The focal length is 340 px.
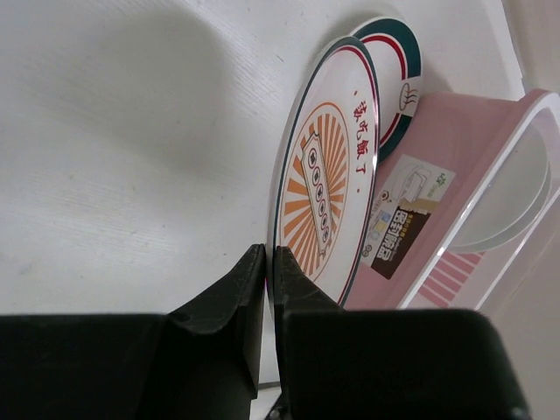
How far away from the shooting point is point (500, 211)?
36.2 centimetres

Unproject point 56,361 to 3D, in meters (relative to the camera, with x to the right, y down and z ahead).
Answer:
(-0.021, 0.014, 0.031)

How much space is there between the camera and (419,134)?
445 millimetres

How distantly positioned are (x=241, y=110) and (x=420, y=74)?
0.817ft

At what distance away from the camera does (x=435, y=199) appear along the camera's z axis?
0.401 metres

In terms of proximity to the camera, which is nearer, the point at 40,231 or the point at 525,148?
the point at 40,231

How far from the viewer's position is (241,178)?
1.161ft

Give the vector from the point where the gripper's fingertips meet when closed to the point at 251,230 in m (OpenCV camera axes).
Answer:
(-0.030, 0.002, 0.249)

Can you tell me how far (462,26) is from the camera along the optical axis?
1.494ft

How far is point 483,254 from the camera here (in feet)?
1.972

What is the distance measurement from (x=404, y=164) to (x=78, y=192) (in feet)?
1.209

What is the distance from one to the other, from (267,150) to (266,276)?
237mm

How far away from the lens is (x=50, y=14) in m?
0.210

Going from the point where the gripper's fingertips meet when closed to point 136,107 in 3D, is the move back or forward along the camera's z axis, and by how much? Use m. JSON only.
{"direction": "forward", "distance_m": 0.113}

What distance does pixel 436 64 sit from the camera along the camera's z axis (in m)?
0.458

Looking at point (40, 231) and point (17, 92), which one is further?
point (40, 231)

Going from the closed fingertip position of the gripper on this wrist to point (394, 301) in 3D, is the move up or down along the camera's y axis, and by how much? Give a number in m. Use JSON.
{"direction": "down", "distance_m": 0.082}

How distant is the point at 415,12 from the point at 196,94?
0.929ft

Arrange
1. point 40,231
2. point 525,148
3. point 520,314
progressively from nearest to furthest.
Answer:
point 40,231 < point 525,148 < point 520,314

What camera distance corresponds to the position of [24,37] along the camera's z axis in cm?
20.8

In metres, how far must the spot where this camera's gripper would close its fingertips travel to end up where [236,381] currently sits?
0.085

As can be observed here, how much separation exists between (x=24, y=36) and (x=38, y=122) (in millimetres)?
53

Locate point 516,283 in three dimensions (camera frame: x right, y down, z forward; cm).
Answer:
(53.6, 15.6, 77.5)

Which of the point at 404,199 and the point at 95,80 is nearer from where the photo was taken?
the point at 95,80

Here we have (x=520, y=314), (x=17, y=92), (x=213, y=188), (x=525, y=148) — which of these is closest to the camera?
(x=17, y=92)

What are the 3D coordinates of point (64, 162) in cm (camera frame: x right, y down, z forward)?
(-16.3, -3.9, 25.2)

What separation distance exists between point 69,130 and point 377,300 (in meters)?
0.354
